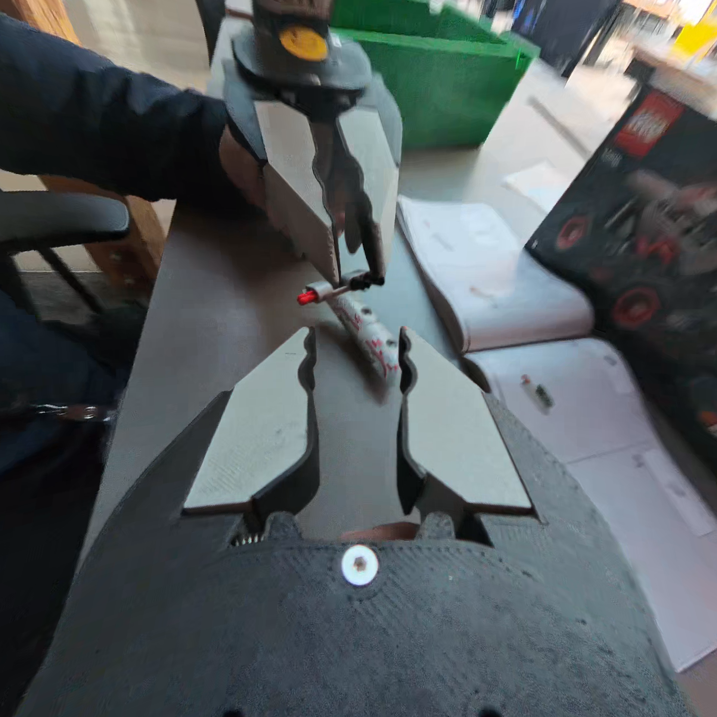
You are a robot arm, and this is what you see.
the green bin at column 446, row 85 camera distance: 34.6 cm.
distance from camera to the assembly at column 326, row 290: 13.2 cm.
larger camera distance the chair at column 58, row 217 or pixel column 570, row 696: The chair at column 58, row 217.
